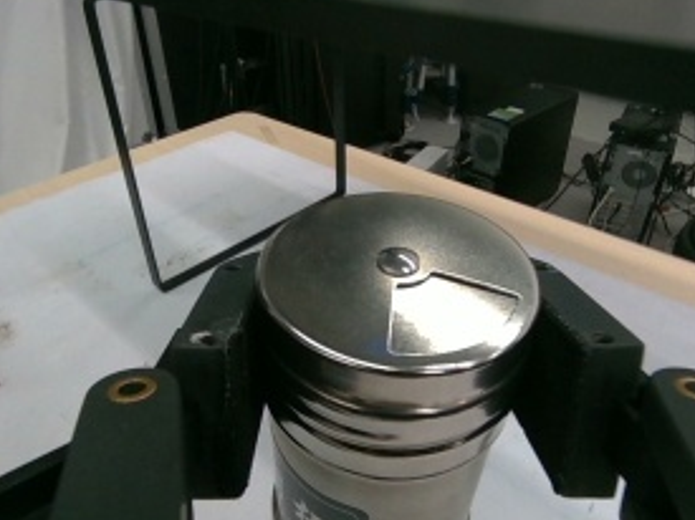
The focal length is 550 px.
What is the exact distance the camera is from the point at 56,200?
1.725 feet

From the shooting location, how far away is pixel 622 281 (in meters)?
0.405

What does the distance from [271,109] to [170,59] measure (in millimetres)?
437

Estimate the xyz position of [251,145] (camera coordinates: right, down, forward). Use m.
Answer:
(-0.110, -0.132, 0.628)

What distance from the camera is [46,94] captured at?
5.244 ft

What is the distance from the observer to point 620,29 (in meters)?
0.140

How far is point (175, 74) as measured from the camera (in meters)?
1.934

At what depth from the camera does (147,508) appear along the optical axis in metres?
0.048

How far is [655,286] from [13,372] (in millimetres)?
452

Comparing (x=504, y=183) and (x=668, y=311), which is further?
(x=504, y=183)

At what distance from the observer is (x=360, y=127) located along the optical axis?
2170 millimetres

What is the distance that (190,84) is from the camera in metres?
1.989

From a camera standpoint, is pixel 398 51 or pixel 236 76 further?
pixel 236 76

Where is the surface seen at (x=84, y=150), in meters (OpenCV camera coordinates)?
(-0.843, -0.352, 1.731)

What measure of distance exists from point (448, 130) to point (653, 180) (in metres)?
1.188

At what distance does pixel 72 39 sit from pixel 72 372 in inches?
62.17

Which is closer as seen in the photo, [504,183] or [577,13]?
[577,13]
